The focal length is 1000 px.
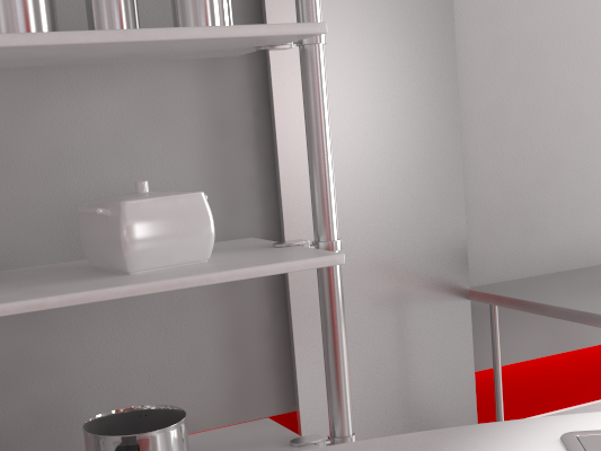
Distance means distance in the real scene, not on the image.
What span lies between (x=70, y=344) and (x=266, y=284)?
1.86ft

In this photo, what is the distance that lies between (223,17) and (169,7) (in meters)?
0.34

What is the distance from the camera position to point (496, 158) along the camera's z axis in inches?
123

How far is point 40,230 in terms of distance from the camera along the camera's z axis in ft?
8.29

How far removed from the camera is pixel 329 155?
8.15ft

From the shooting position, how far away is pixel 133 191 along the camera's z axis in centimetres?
263

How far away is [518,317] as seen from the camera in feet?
10.5

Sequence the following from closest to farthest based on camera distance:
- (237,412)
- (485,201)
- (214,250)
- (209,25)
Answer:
(209,25)
(214,250)
(237,412)
(485,201)

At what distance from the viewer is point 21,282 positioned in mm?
2205

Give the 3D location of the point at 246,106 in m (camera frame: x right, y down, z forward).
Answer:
(-0.15, -0.32, 2.75)

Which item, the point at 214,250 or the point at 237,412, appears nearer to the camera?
the point at 214,250

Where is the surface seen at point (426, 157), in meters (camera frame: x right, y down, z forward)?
(0.37, -0.20, 2.93)

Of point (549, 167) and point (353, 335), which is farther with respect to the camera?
point (549, 167)

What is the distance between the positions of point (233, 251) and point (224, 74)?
0.55m

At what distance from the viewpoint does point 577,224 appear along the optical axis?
3280 mm

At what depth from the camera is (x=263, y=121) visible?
2774 mm

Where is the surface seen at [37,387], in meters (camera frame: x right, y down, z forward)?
(-0.67, 0.41, 2.54)

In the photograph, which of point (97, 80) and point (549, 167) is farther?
point (549, 167)

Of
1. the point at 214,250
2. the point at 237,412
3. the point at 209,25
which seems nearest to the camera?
the point at 209,25

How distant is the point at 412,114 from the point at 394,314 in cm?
58

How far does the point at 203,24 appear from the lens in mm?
2143

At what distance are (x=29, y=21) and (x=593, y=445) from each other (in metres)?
1.50

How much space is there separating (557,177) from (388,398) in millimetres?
928
